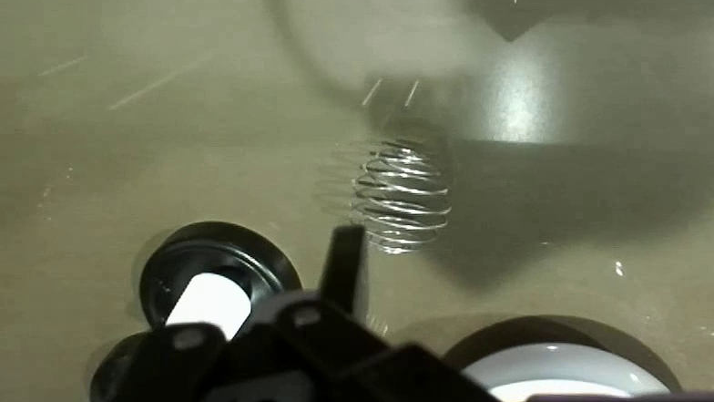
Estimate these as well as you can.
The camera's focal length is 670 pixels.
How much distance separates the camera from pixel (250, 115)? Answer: about 37 cm
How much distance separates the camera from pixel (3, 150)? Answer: about 41 cm
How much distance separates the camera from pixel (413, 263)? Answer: about 38 cm
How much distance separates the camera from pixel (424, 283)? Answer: about 39 cm
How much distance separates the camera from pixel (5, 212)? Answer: about 43 cm
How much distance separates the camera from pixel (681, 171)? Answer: about 33 cm
